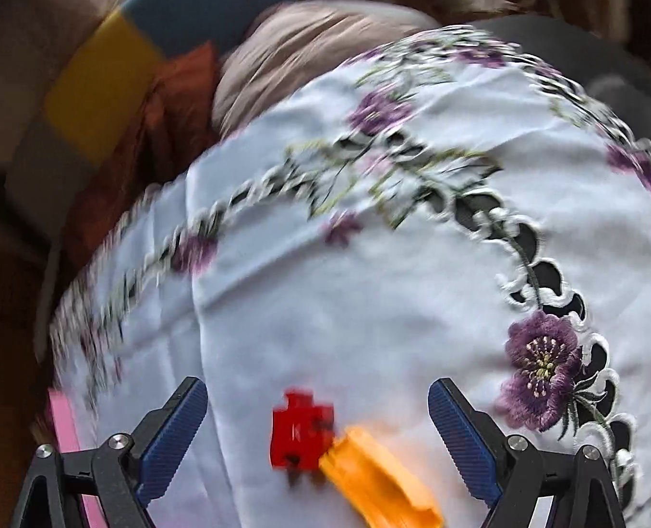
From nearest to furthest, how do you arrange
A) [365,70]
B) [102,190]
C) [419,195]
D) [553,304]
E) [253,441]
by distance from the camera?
[553,304] → [253,441] → [419,195] → [365,70] → [102,190]

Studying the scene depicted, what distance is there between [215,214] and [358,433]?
226 mm

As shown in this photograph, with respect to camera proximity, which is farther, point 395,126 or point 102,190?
point 102,190

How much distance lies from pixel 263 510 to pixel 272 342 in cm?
11.2

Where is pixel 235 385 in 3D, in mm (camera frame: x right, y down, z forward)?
(-61, 81, 180)

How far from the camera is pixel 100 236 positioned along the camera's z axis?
0.50 metres

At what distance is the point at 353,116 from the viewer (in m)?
0.25

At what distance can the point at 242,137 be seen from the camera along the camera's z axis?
0.31 metres

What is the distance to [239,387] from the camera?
0.584ft

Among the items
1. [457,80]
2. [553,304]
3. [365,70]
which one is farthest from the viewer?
[365,70]

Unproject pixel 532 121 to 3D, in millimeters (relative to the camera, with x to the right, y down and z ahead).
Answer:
(164, -120, 172)

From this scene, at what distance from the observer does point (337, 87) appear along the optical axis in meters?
0.28

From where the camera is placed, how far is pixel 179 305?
0.769ft

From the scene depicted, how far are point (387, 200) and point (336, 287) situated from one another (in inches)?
2.71

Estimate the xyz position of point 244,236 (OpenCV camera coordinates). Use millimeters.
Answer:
(-66, -24, 235)

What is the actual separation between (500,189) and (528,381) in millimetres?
118

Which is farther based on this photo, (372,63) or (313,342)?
(372,63)

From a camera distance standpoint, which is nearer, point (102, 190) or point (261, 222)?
point (261, 222)

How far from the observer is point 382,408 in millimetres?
139

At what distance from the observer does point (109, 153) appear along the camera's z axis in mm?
655

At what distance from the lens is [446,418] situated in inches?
3.54

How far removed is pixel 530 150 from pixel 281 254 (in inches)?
7.88

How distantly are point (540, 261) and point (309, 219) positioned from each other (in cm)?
15.7
